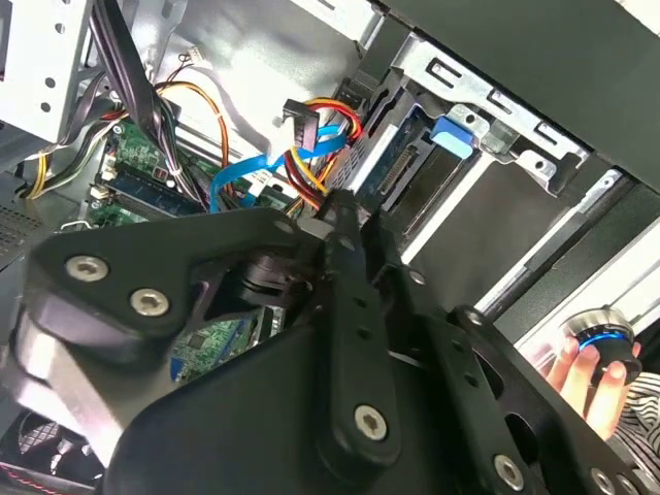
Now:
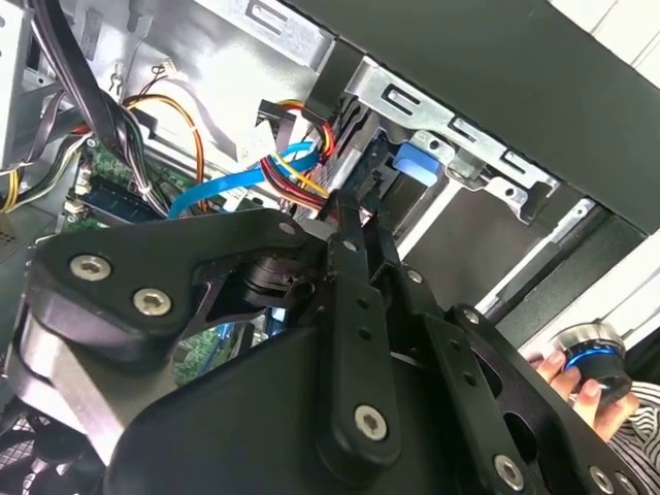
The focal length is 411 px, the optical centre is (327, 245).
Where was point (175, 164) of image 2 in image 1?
[197, 150]
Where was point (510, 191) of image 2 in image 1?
[540, 164]
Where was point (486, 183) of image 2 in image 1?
[515, 158]
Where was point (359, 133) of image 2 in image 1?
[392, 112]
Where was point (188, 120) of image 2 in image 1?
[213, 106]
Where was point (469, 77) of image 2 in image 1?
[510, 51]
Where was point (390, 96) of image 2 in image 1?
[433, 69]
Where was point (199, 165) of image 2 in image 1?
[224, 150]
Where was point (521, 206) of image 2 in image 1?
[549, 179]
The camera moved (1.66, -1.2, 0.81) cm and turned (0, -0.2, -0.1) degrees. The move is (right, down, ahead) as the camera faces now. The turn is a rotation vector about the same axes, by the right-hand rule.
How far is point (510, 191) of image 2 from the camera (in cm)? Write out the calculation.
Same point in image 1: (540, 164)
Lens distortion: small
Corrected for the turn = (540, 164) rotated by (0, 0.2, 0.1) degrees = (542, 164)
Parallax in x = 542 - 510 = 32 px
Pixels from centre = 542 - 327 = 215 px
Depth = (focal length * move right - pixels from centre * move ahead) / parallax = (411 * 1.66 - 215 * 0.81) / 32 = (682.26 - 174.15) / 32 = 508.11 / 32 = 15.9 cm
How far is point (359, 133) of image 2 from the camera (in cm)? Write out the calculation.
Same point in image 1: (392, 112)
Lens distortion: small
Corrected for the turn = (392, 112) rotated by (0, 0.2, 0.1) degrees = (394, 112)
Parallax in x = 394 - 359 = 35 px
Pixels from centre = 394 - 327 = 67 px
Depth = (focal length * move right - pixels from centre * move ahead) / parallax = (411 * 1.66 - 67 * 0.81) / 35 = (682.26 - 54.27) / 35 = 627.99 / 35 = 17.9 cm
